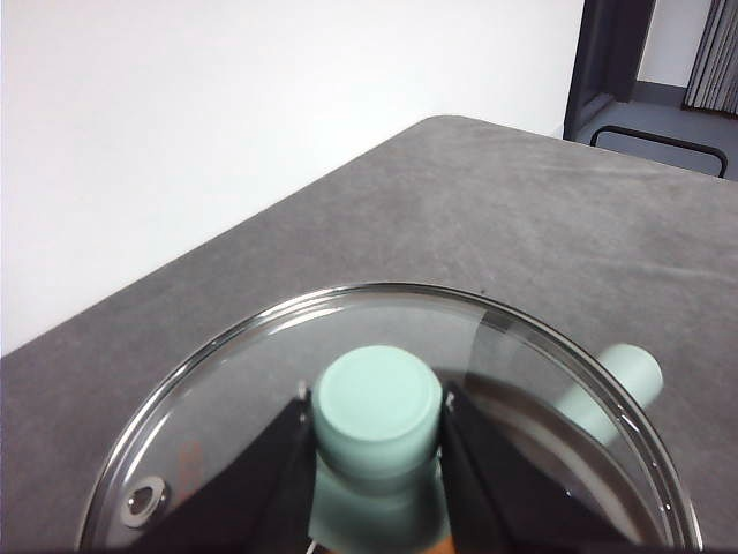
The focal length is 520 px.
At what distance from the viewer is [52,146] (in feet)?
1.395

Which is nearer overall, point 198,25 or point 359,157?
point 198,25

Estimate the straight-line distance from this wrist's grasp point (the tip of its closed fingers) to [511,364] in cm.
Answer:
7.7

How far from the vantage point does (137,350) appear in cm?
44.7

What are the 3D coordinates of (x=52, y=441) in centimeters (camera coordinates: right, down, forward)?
(-23.3, 11.8, 37.8)

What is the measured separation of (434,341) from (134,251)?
413 mm

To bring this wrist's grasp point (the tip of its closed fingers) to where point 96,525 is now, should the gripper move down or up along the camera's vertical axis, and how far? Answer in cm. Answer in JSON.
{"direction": "down", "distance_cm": 3.5}

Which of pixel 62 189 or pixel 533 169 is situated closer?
pixel 62 189

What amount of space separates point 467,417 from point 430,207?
536 millimetres

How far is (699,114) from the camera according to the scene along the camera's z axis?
2.824 metres

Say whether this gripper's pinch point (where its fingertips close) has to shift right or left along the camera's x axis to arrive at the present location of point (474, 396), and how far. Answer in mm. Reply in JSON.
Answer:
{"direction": "right", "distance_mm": 33}

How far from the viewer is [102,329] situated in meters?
0.469

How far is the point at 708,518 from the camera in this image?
0.323 m

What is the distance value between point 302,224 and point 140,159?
0.181 m

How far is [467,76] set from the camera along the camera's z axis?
2.947 feet

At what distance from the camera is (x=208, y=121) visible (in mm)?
529

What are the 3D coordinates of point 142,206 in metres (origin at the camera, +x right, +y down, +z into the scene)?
(-0.225, -0.068, 0.503)

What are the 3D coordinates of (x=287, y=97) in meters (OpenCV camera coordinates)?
(-0.103, -0.206, 0.600)

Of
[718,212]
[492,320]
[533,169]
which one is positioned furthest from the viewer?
[533,169]

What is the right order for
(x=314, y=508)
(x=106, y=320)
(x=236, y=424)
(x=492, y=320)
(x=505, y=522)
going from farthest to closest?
1. (x=106, y=320)
2. (x=492, y=320)
3. (x=236, y=424)
4. (x=314, y=508)
5. (x=505, y=522)

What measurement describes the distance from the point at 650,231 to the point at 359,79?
0.399 meters

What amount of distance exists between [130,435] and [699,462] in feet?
1.176

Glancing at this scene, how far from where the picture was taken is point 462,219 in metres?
0.601

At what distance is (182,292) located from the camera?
1.661ft

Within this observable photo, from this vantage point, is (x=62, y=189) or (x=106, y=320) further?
(x=106, y=320)

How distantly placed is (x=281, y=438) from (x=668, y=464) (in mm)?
111

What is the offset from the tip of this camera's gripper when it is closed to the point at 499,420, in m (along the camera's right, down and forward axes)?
(0.040, 0.018, 0.051)
